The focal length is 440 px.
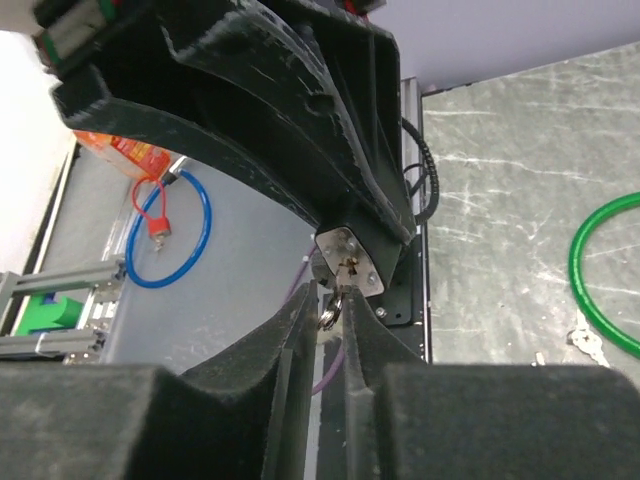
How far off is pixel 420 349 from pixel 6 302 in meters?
0.77

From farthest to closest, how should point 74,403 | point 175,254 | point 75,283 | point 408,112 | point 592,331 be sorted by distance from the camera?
1. point 75,283
2. point 175,254
3. point 408,112
4. point 592,331
5. point 74,403

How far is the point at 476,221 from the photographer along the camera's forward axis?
516mm

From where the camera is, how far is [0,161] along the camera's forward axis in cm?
240.0

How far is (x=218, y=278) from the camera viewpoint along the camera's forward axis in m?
0.65

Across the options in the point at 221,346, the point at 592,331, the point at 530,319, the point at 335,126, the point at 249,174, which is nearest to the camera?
the point at 335,126

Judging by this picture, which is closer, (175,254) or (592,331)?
(592,331)

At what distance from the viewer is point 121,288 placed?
74.1cm

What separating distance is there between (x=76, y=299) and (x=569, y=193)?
79.6cm

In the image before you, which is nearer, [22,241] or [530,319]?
[530,319]

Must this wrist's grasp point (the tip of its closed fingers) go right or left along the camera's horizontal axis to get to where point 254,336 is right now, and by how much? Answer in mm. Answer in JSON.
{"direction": "left", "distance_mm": 17}

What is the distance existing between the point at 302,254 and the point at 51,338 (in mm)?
451

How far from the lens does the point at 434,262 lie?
51.6 cm

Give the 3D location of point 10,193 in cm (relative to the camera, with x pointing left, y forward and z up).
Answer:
(165.7, 240.8, 25.0)

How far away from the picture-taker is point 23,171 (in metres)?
2.51

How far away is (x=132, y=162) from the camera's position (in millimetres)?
781

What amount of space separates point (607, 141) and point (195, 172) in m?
0.64

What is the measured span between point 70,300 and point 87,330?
10.2cm

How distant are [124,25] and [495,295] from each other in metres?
0.45

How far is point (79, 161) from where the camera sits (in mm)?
2736

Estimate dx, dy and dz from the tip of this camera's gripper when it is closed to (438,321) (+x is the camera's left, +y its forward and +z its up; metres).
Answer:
(-0.130, 0.332, -0.074)

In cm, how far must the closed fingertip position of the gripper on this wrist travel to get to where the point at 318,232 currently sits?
2.6

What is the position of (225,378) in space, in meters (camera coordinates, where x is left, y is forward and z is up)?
(0.015, 0.071, -0.022)

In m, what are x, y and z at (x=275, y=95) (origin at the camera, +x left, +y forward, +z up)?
(0.012, 0.118, 0.039)

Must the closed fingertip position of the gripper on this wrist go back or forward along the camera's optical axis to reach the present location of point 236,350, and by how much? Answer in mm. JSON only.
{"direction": "back", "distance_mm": 62}

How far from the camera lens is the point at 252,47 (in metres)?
0.10

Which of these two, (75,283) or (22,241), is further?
(22,241)
